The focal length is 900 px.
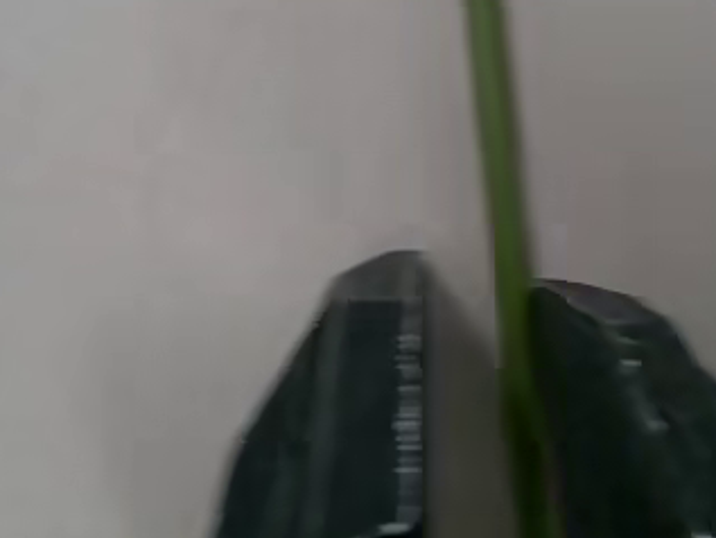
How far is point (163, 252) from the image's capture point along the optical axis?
0.105 meters

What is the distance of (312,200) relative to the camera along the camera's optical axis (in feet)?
0.346

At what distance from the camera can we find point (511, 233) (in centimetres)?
10.3

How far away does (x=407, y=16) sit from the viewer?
106 mm

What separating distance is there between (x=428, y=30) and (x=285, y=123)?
0.79 inches

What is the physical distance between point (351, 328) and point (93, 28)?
0.055m

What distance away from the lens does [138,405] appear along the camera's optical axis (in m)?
0.104

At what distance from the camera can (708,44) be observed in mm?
104

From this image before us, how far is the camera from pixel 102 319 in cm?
10.5

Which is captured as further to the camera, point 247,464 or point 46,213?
point 46,213

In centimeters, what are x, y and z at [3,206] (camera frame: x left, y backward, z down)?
(4.1, -10.6, -0.7)

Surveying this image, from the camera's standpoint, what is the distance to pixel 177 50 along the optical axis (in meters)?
0.107

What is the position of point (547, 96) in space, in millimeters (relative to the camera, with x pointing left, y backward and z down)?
(-22, -103, -20)

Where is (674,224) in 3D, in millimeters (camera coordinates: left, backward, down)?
(-37, -102, -5)

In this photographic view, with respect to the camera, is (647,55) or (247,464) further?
(647,55)

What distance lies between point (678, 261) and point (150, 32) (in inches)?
2.67

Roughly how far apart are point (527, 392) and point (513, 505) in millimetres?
13

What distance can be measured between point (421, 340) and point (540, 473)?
0.111ft

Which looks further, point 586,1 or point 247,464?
point 586,1

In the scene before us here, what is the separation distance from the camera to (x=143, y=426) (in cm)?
10.3
